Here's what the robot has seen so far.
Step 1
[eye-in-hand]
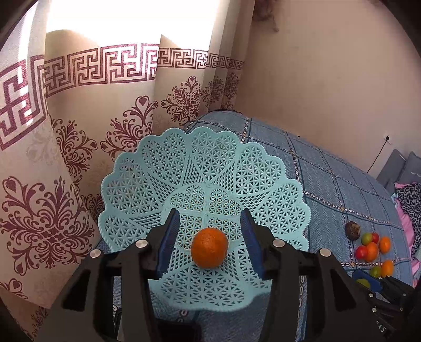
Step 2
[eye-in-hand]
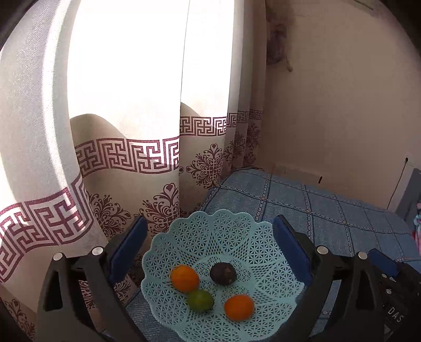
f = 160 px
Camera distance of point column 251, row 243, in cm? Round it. 25
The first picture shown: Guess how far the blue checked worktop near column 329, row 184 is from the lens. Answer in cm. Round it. 30
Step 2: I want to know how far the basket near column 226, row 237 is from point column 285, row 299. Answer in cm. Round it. 15
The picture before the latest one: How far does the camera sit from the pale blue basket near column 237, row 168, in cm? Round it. 24
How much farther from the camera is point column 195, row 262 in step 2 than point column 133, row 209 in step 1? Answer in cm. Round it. 8
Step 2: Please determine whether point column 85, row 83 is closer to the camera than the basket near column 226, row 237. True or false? True.
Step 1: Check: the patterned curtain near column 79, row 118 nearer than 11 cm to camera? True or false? False.
